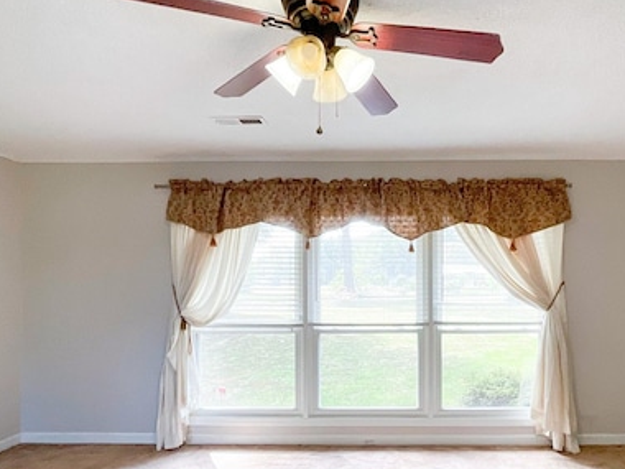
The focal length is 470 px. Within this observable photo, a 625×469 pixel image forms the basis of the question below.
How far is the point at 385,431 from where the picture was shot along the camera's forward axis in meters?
3.85

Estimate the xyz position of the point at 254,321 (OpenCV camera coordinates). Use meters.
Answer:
(-0.49, 0.79, 4.20)

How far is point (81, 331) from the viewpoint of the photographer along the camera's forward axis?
14.4 feet

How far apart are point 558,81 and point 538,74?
0.52 feet

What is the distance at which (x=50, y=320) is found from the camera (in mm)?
4450

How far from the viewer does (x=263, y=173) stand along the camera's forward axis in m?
4.29

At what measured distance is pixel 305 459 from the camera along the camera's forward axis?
3.59m

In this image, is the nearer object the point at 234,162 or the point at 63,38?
the point at 63,38

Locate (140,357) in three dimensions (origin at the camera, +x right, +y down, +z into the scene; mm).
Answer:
(-1461, 1100, 4260)

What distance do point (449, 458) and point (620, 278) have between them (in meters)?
2.11

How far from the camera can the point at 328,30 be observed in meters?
1.60

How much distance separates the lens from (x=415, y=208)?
390 centimetres

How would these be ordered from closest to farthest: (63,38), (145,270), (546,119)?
(63,38) < (546,119) < (145,270)

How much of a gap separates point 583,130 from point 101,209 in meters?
3.99

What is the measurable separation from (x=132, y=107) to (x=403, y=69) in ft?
5.64

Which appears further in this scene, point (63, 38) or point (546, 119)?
point (546, 119)

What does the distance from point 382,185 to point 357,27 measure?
245cm

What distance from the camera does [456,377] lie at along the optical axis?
12.6ft

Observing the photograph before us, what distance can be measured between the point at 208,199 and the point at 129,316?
1241 mm

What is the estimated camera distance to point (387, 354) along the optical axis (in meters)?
3.97

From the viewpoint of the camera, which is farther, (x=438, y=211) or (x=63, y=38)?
(x=438, y=211)

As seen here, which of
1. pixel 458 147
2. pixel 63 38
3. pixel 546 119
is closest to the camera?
pixel 63 38

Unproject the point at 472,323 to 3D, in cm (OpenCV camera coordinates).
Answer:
(141, 78, 386)
